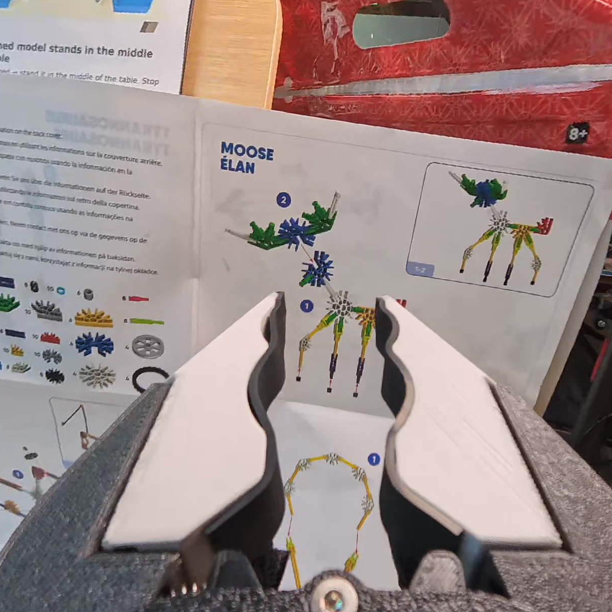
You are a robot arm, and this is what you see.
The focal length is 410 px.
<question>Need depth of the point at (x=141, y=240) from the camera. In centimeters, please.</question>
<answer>20.3</answer>
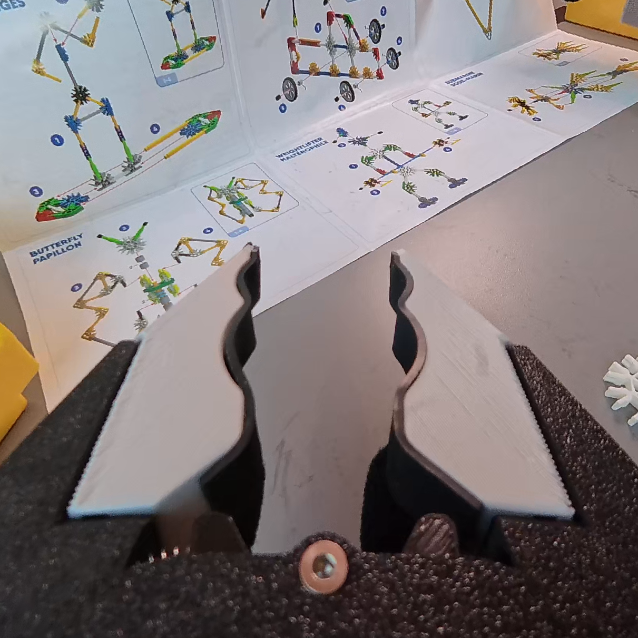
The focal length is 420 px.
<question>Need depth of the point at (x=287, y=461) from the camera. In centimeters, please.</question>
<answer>18.3</answer>
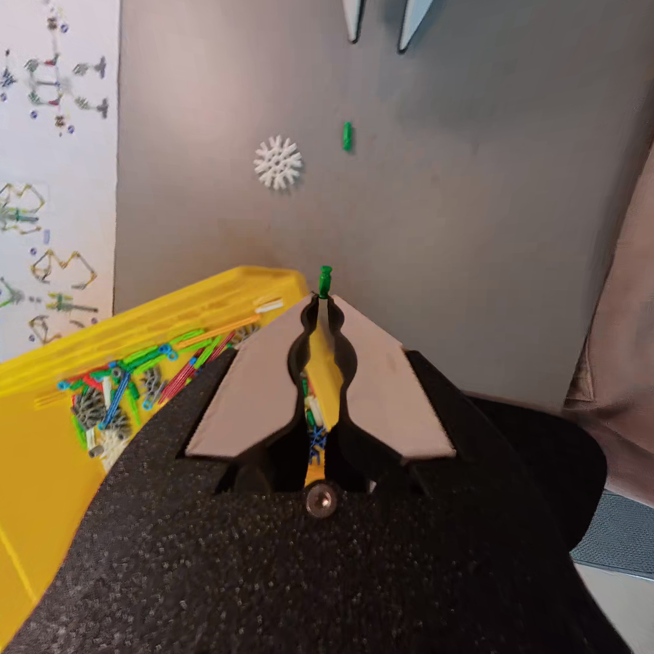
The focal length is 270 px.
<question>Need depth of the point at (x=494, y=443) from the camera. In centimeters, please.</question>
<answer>6.7</answer>
